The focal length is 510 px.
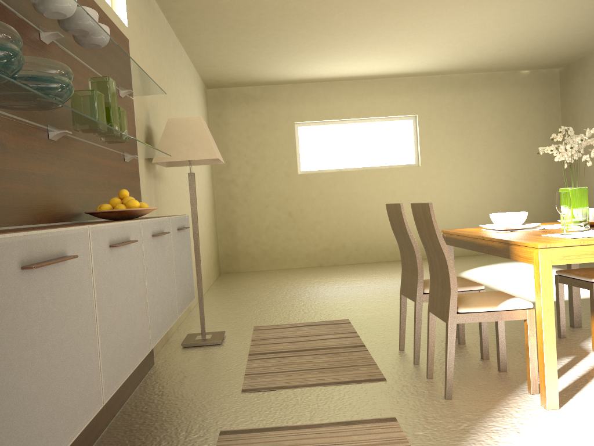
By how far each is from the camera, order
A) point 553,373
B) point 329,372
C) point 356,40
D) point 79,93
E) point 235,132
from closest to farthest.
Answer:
1. point 79,93
2. point 553,373
3. point 329,372
4. point 356,40
5. point 235,132

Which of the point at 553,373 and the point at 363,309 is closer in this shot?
the point at 553,373

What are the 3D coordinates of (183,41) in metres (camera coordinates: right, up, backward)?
(-1.30, 2.07, -5.88)

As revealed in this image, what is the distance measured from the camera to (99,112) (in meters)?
2.18

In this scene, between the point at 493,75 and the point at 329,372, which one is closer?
the point at 329,372

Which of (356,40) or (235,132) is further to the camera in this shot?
(235,132)

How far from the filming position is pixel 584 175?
8.01m

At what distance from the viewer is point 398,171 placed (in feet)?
27.7

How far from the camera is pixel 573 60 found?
26.4ft

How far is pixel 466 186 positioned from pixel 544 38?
8.44 feet

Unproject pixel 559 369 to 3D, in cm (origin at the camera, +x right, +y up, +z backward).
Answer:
(152, -85, -297)

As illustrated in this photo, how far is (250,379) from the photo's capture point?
125 inches

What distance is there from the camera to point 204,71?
7.23 m

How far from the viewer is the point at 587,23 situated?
624 centimetres

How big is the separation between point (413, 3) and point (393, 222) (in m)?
2.88

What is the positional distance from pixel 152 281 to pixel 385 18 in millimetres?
4397

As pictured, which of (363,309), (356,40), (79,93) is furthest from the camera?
(356,40)

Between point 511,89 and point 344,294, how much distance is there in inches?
197

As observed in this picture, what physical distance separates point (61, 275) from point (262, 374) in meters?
2.09

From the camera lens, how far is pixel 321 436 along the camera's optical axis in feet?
7.63

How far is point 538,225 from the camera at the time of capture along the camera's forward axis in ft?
10.7

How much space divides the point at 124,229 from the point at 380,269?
6021 millimetres

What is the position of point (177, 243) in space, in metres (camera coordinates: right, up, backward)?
(-0.69, -0.12, -2.98)
